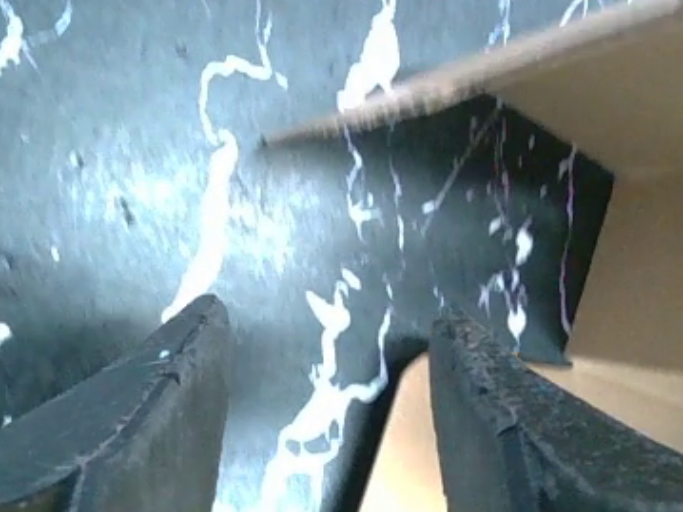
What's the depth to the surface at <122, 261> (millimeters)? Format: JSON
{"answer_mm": 204}
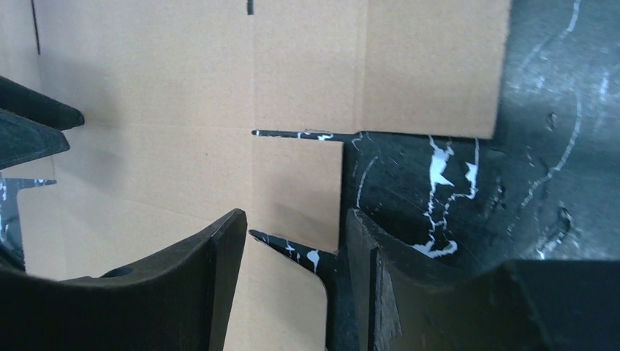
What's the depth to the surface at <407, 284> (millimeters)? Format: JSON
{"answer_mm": 61}
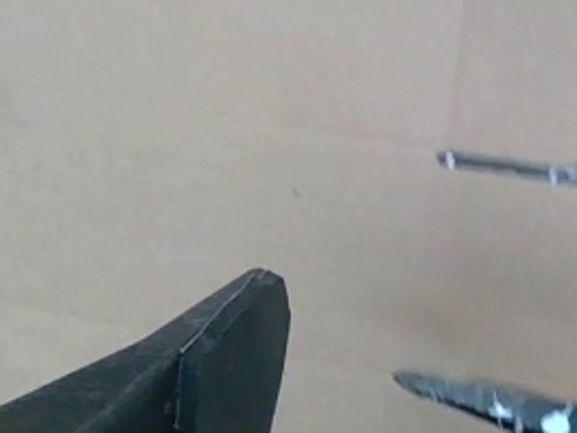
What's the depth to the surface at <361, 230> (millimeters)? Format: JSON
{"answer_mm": 251}
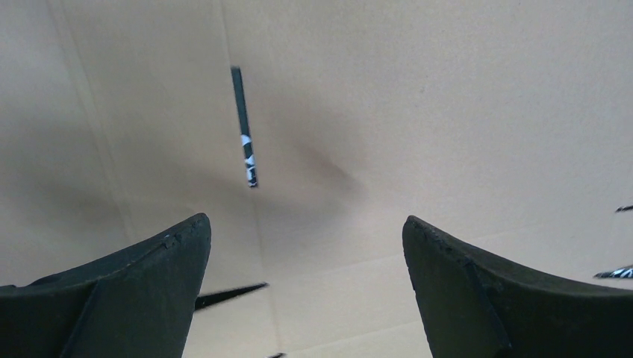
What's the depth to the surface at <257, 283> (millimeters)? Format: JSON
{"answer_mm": 190}
